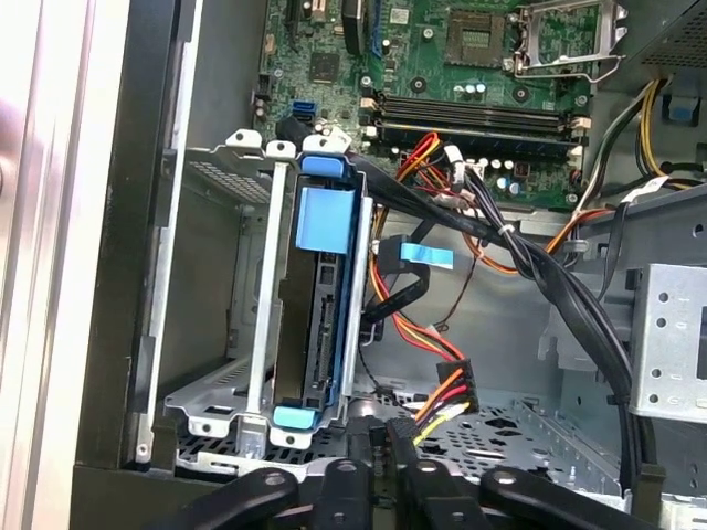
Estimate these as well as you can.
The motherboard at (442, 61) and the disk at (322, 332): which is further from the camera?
The motherboard is deeper.
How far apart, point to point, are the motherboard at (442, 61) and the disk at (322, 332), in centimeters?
approx 24.0 centimeters
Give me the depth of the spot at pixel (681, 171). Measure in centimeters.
It's 32.0 centimeters away.
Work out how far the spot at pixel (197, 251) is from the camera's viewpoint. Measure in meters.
The depth is 0.259 meters.
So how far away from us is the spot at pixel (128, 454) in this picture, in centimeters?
I'd say 17.4 centimeters.
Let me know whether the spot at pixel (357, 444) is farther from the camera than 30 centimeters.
No
